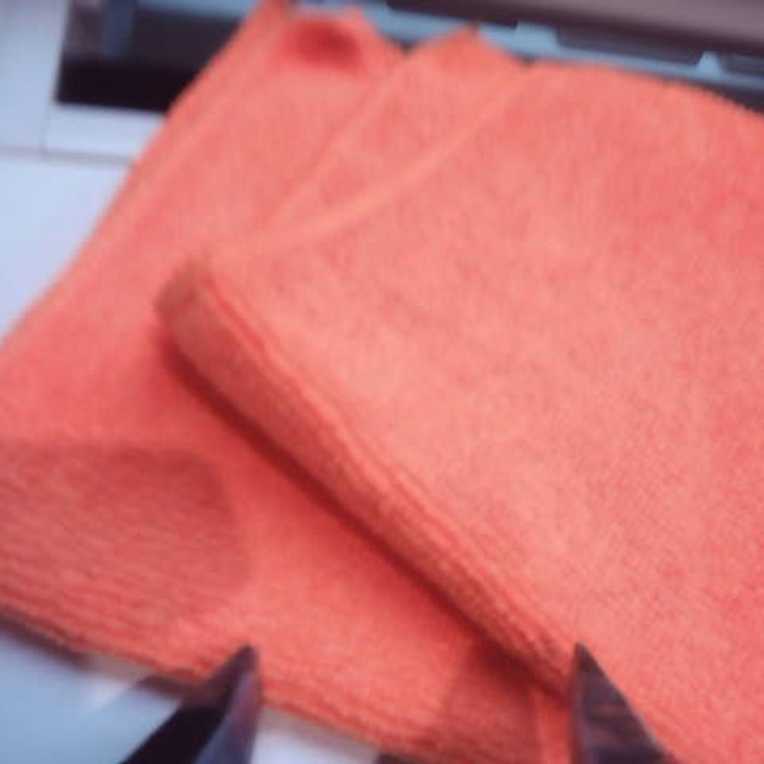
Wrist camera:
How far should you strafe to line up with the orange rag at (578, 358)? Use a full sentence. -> The TCP must translate sideways to align with the orange rag at (578, 358), by 3 cm right.
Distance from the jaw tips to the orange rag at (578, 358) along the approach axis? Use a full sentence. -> The axial distance from the jaws to the orange rag at (578, 358) is 7 cm.
